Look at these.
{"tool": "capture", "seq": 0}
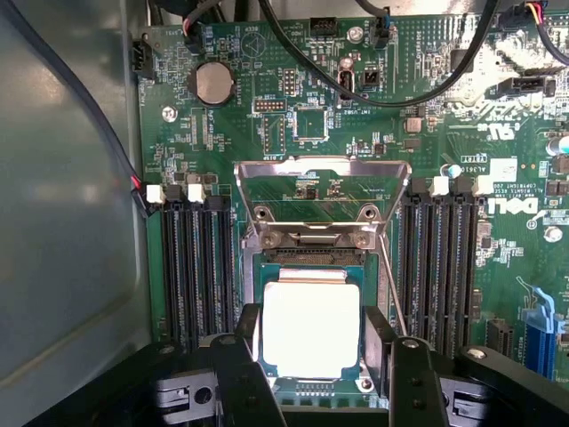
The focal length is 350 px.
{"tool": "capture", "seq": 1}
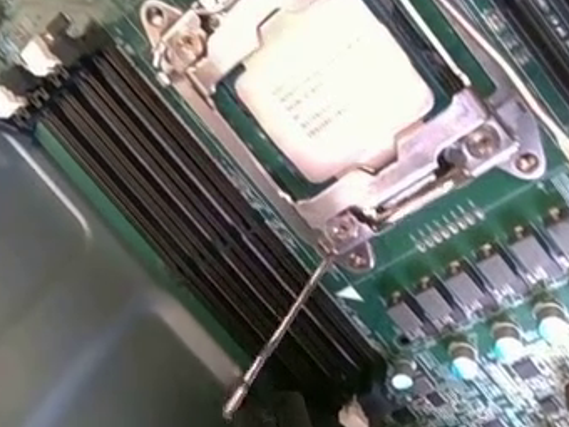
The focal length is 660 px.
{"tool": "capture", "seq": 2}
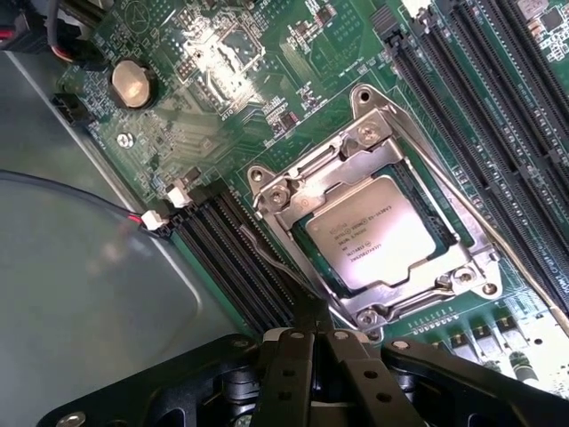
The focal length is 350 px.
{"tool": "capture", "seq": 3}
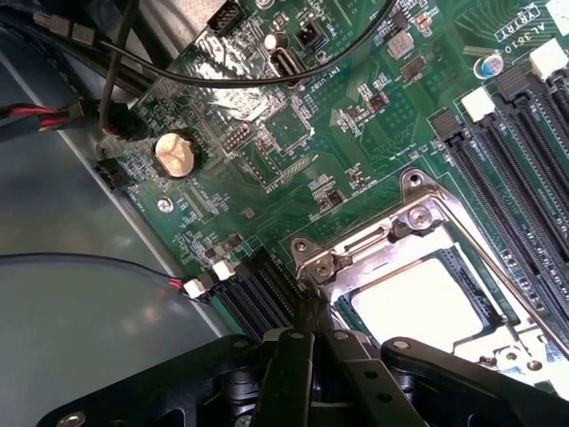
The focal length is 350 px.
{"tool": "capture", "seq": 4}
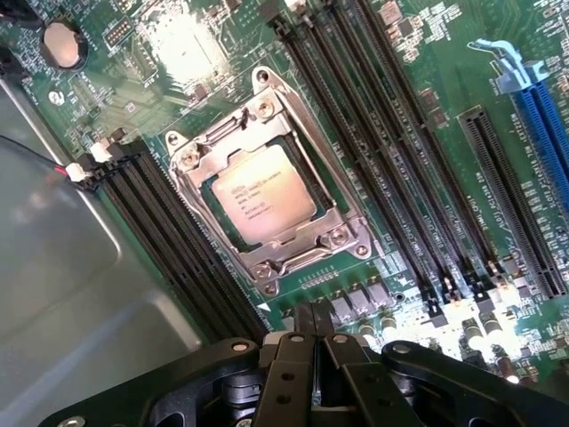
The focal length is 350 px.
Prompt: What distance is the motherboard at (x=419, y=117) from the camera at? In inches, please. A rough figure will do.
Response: About 6 inches

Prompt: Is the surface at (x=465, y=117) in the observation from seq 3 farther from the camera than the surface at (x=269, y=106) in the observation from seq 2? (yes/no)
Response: No

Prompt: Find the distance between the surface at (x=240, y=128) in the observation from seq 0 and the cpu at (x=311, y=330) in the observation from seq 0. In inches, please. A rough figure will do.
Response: About 4 inches

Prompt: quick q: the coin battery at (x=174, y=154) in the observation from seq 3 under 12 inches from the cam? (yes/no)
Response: Yes

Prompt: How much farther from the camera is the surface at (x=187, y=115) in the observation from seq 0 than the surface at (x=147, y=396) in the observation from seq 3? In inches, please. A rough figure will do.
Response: 4 inches

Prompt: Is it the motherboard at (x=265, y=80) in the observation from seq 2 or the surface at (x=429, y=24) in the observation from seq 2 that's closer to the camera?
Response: The surface at (x=429, y=24) in the observation from seq 2

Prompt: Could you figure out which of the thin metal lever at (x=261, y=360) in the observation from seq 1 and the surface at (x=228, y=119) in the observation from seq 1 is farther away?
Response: The thin metal lever at (x=261, y=360) in the observation from seq 1

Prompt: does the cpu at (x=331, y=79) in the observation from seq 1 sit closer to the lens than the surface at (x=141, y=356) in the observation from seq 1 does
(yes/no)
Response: Yes

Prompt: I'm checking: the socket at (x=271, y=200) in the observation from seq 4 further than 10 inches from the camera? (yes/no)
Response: No

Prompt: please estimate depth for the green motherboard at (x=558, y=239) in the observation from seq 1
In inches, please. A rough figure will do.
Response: About 7 inches

